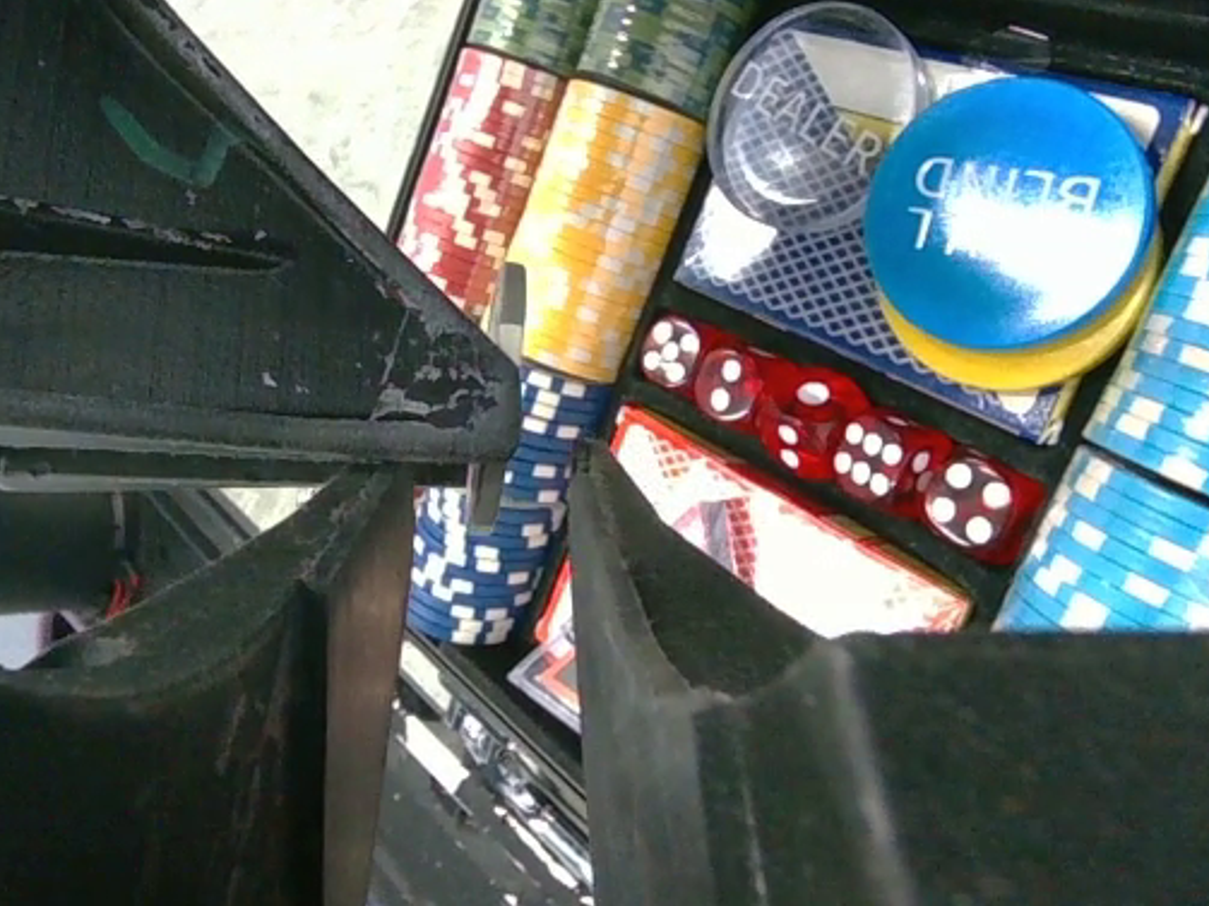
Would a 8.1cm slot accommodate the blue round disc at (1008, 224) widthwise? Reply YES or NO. YES
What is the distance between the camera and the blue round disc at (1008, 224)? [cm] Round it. 19
